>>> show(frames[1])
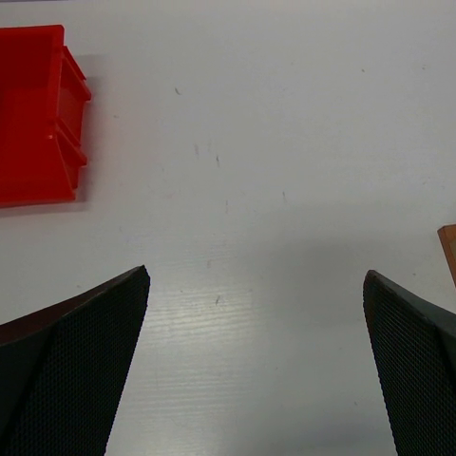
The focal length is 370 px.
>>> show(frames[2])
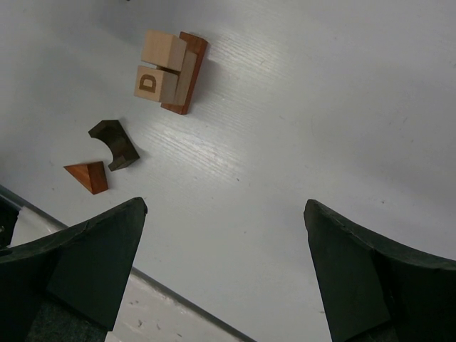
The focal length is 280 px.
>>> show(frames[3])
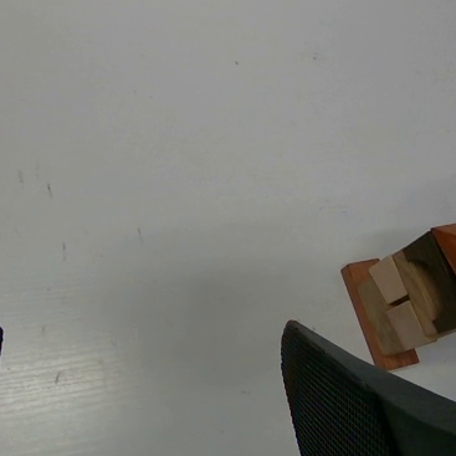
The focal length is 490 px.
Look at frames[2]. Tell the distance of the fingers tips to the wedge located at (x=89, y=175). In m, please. 0.290 m, roughly.
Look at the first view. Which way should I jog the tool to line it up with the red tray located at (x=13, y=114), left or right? The red tray located at (x=13, y=114)? left.
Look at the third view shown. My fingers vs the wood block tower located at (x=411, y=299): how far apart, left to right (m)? 0.175 m to the right, approximately.
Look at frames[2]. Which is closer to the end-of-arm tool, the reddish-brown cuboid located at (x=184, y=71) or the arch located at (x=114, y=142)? The reddish-brown cuboid is nearest.
